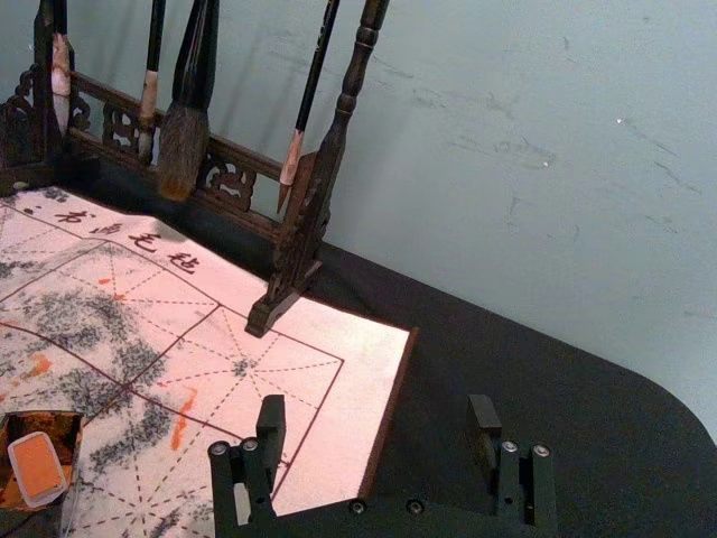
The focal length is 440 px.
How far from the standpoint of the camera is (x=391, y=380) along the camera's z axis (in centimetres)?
30.9

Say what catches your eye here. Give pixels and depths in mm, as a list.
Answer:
- block (39, 466): 143 mm

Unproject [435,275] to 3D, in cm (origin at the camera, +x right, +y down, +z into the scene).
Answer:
(8.1, 0.6, 44.8)

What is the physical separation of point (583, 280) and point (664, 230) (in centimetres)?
7.8

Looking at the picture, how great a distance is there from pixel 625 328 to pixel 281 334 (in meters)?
0.330

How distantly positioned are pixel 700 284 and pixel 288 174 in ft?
1.224

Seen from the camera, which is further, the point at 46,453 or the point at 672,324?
the point at 672,324

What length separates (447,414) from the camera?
30.2 cm

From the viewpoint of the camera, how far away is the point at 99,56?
0.457 m

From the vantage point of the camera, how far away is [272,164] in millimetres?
308

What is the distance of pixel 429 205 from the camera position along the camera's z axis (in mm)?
423

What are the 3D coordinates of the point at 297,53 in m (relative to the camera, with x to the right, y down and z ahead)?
(-0.053, -0.198, 0.402)

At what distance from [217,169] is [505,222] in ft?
0.849

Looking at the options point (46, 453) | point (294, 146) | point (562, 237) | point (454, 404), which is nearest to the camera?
point (46, 453)

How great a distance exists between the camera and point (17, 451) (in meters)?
0.142

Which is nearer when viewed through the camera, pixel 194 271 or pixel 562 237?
pixel 194 271

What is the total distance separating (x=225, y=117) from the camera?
1.459 feet

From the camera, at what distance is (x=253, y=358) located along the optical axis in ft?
0.957
